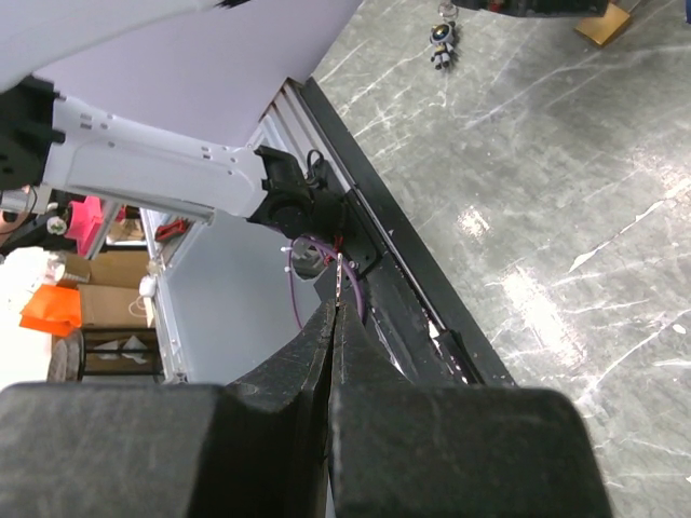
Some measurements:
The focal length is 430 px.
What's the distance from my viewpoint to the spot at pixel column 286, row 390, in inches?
The spot at pixel column 286, row 390 sits about 2.9 in away.
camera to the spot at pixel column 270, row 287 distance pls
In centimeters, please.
About 67.0 cm.
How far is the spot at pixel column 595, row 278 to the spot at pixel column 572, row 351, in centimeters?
6.6 cm
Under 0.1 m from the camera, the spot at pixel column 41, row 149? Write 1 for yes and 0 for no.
0
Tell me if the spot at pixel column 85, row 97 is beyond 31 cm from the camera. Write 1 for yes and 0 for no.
1
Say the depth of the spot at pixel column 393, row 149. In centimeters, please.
It's 54.5 cm away.
